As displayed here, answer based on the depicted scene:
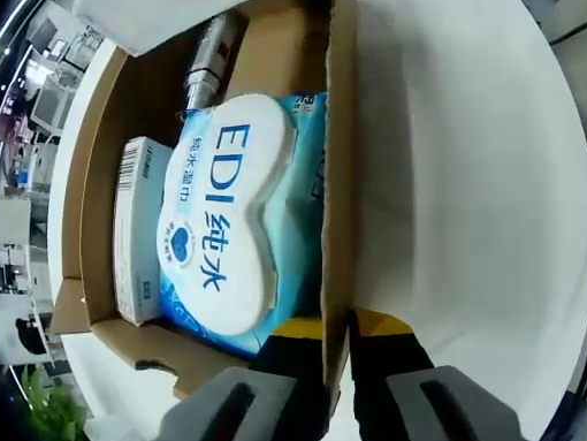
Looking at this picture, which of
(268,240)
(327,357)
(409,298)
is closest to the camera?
(327,357)

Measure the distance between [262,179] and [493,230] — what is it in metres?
0.130

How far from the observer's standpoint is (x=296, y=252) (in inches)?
3.96

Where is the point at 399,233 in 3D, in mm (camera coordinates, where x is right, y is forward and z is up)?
(60, 128, -8)

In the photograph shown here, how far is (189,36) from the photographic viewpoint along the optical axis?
16.4cm

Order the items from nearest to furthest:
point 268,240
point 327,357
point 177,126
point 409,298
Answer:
point 327,357 < point 268,240 < point 409,298 < point 177,126

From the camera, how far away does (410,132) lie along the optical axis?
0.129 metres

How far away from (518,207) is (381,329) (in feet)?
0.374

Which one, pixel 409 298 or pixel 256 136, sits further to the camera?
pixel 409 298

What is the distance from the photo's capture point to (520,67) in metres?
0.094

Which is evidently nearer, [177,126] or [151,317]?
[151,317]

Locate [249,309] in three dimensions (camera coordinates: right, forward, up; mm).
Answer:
(-19, 93, -35)

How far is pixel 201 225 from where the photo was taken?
10.5cm

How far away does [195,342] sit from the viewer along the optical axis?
0.116 meters

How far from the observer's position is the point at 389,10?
5.38 inches

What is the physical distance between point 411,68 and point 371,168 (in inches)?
3.21

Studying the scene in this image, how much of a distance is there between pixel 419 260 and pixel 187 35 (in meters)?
0.263

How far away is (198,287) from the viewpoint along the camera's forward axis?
4.09 inches

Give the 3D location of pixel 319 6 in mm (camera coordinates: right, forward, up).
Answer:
(13, 158, 195)

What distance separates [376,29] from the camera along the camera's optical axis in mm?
140

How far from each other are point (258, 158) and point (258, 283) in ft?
0.163

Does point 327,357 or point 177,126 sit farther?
point 177,126

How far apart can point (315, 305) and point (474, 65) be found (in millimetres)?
190
